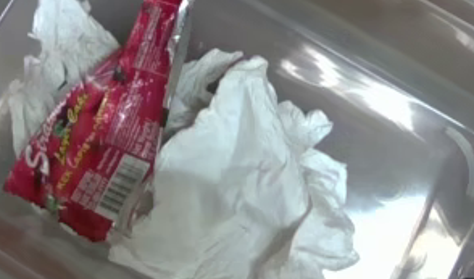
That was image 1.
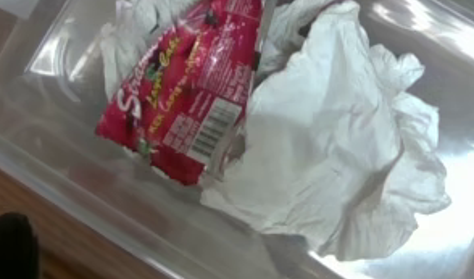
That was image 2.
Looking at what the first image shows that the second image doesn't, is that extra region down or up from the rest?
up
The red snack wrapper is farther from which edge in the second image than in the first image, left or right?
left
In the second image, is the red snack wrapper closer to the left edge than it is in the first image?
no
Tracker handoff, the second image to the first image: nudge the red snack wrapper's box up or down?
down
